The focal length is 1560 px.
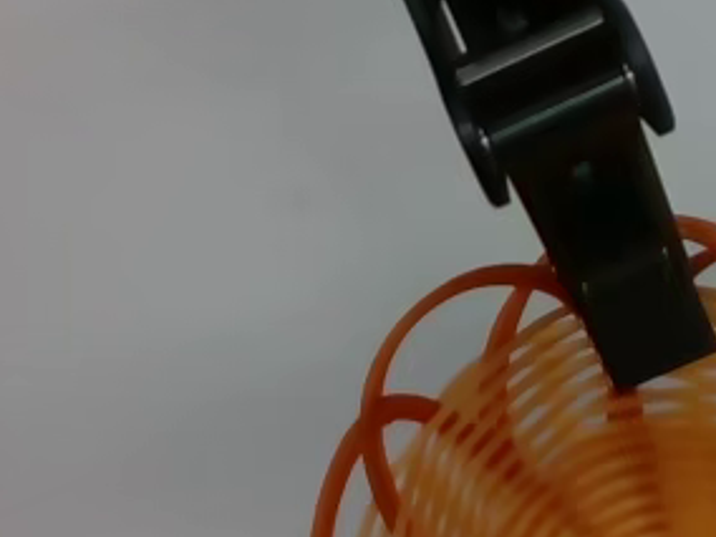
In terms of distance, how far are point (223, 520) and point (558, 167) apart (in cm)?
27.3

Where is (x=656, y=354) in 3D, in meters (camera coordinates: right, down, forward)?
(0.044, 0.013, 0.232)

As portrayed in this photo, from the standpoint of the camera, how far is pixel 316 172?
501 mm

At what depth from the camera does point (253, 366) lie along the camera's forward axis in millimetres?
468

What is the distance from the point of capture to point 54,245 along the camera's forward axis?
488 millimetres

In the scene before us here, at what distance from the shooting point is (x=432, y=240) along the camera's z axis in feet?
1.607

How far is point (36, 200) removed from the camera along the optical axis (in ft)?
1.626

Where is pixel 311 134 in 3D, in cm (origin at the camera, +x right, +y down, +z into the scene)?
(-1.5, -4.4, 50.9)

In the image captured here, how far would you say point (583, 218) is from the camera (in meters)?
0.206

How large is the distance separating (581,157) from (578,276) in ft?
0.086

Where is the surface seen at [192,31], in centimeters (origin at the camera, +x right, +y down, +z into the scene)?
(-5.6, -8.0, 53.0)

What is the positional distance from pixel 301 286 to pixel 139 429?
66 millimetres

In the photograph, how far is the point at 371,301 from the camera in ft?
1.570

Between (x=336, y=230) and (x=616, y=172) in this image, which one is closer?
(x=616, y=172)

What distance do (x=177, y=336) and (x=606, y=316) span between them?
266 millimetres

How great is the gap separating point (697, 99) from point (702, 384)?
0.898 feet

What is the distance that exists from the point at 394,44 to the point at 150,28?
0.083 metres

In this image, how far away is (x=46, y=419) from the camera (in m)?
0.460

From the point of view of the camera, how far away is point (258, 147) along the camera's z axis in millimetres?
506
